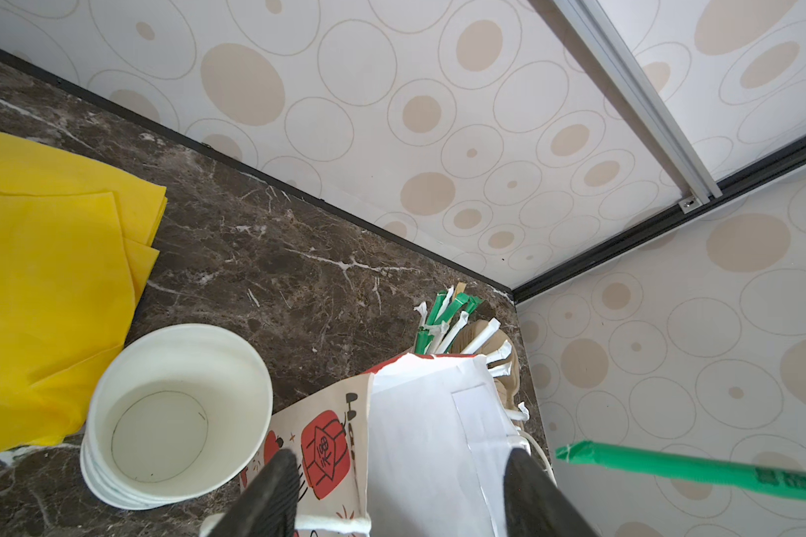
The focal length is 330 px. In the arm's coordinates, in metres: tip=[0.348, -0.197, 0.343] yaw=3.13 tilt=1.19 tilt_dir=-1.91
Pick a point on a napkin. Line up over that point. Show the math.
Napkin: at (32, 293)
Going straight down, the gripper lands at: (177, 511)
Gap right in the picture ~ -0.160 m
Gap up in the picture ~ 0.135 m
Picture right, in the arm's axes = (cos(yaw), sin(yaw)) = (cos(3.13), sin(3.13)) = (-1.000, 0.012)
Picture up, in the arm's axes = (-sin(yaw), cos(yaw)) = (-0.012, -1.000)
Move = gap right * picture right + gap up * picture up = -0.160 * (-1.000, 0.012) + 0.135 * (-0.012, -1.000) = (0.158, -0.137) m
New position = tip + move = (0.348, -0.197) + (0.158, -0.137) = (0.506, -0.334) m
Length of the move = sqrt(0.158**2 + (-0.137)**2) = 0.209 m
Lined up already (within 0.02 m)? 0.209 >= 0.02, so no
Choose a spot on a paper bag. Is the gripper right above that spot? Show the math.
Paper bag: at (422, 447)
Going straight down, the gripper lands at: (177, 511)
Gap right in the picture ~ 0.159 m
Gap up in the picture ~ 0.046 m
Picture right, in the arm's axes = (cos(yaw), sin(yaw)) = (cos(3.13), sin(3.13)) = (-1.000, 0.012)
Picture up, in the arm's axes = (-sin(yaw), cos(yaw)) = (-0.012, -1.000)
Move = gap right * picture right + gap up * picture up = 0.159 * (-1.000, 0.012) + 0.046 * (-0.012, -1.000) = (-0.160, -0.044) m
New position = tip + move = (0.348, -0.197) + (-0.160, -0.044) = (0.188, -0.241) m
Length of the move = sqrt((-0.160)**2 + (-0.044)**2) = 0.166 m
Lined up (within 0.02 m)? 0.166 >= 0.02, so no
